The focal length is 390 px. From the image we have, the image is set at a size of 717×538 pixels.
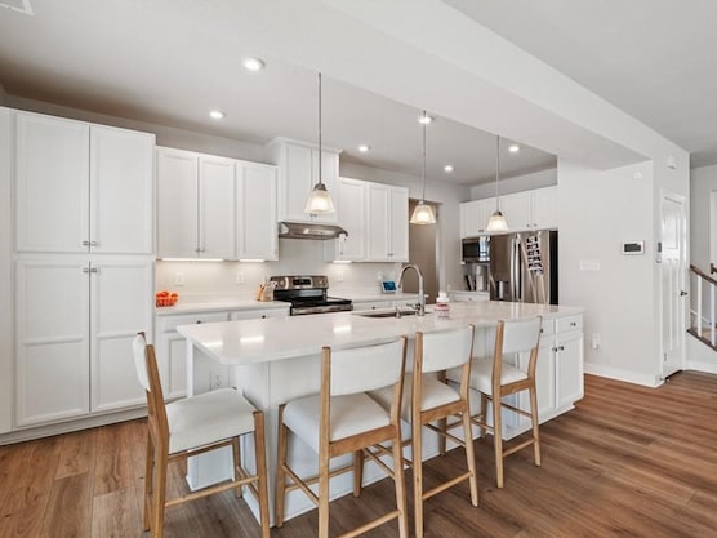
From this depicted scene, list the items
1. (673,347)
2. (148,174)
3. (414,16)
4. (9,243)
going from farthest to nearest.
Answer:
(673,347)
(148,174)
(9,243)
(414,16)

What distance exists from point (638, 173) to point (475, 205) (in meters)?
2.31

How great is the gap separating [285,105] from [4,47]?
1790mm

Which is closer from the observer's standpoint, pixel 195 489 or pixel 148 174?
pixel 195 489

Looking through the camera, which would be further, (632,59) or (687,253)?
(687,253)

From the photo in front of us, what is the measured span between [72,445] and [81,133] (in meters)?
2.26

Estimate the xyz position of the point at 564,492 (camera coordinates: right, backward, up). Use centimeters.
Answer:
(112, -211, -121)

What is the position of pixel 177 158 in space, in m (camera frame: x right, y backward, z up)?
(-1.66, -3.62, 1.02)

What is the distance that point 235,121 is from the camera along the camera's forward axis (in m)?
3.68

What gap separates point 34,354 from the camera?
2.81 metres

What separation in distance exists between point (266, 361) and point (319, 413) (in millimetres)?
313

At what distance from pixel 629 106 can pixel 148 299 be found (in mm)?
4330

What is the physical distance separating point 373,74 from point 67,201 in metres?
2.45

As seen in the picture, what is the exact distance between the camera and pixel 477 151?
4.60 metres

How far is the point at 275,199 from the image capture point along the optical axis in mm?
4153

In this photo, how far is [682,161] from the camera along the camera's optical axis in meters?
4.50

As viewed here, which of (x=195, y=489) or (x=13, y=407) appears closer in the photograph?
(x=195, y=489)

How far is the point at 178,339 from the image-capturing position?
333 centimetres

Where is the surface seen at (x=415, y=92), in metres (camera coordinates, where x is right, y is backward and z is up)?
(0.34, -2.28, 1.03)

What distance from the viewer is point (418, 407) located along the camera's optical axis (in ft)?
5.97

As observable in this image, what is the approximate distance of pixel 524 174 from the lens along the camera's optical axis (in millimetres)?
5807

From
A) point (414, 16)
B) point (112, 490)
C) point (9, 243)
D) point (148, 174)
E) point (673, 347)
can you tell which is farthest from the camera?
point (673, 347)

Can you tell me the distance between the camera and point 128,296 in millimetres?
3146
